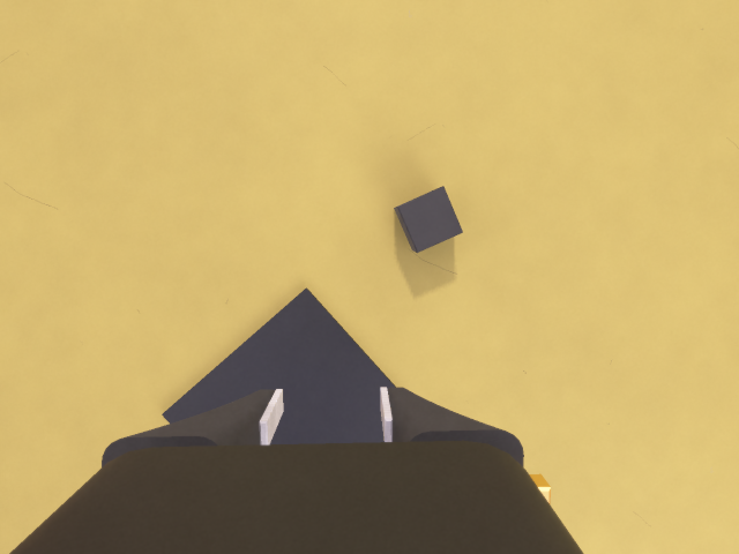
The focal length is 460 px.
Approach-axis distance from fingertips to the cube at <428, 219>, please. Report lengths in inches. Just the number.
2.1
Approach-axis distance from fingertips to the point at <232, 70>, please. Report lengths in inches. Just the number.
3.0
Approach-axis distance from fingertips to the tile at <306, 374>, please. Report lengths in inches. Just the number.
3.0
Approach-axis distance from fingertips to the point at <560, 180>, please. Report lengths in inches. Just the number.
3.0
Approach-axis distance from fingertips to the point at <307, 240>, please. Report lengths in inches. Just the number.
3.1
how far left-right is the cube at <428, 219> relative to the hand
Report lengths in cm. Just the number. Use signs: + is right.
+4.0
